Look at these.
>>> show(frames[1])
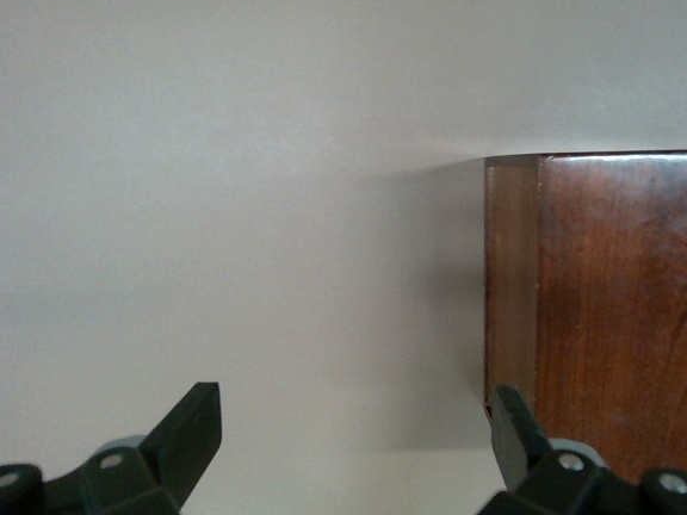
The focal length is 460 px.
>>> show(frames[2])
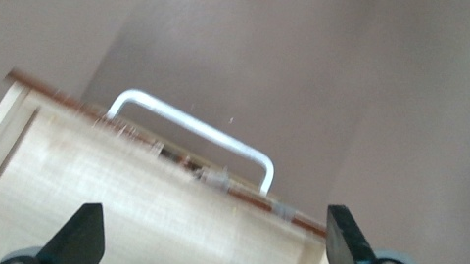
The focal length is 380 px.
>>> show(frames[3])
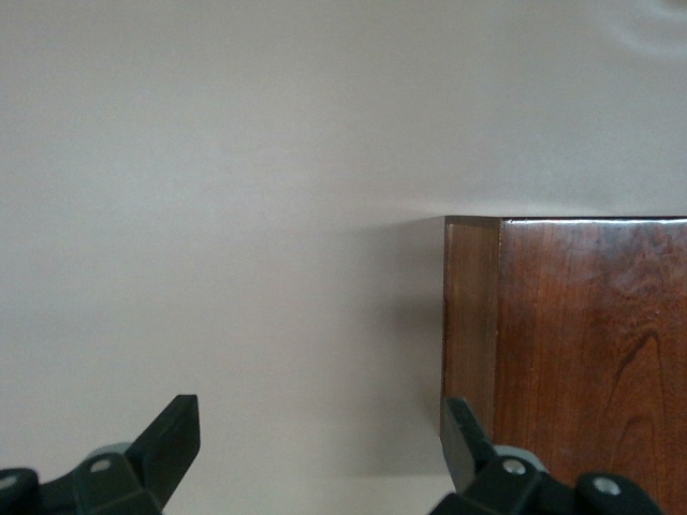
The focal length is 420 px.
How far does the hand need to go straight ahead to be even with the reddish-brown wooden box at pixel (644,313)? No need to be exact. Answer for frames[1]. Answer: ~0.24 meters
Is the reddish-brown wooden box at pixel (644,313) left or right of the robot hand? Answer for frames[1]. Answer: right
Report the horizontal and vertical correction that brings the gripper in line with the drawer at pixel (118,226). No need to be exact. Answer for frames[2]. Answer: left: 0.10 meters / down: 0.09 meters
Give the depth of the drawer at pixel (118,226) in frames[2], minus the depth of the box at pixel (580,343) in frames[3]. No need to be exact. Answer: -0.06 meters
